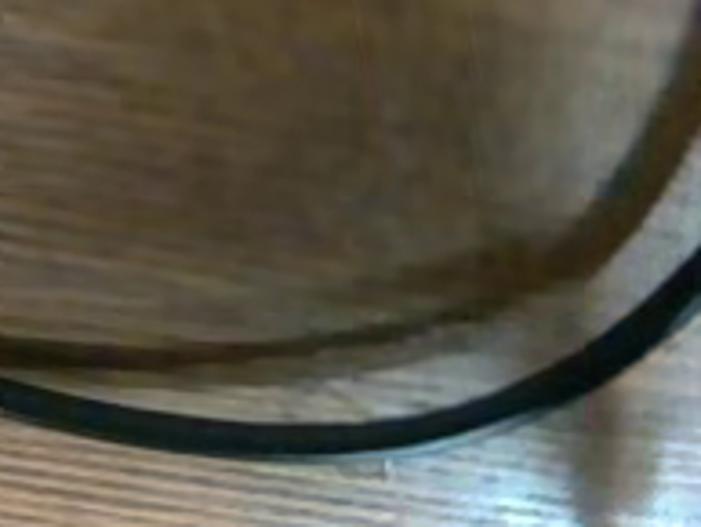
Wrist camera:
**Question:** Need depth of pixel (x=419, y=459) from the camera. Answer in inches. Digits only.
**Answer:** 4.4

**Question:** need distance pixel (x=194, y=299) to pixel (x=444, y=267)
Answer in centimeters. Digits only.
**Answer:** 2.1

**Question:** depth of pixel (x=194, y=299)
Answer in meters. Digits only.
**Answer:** 0.103

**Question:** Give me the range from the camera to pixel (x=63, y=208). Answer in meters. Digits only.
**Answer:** 0.099

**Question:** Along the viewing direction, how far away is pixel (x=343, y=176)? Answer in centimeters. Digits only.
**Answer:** 9.9

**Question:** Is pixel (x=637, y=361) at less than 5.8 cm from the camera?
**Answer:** no

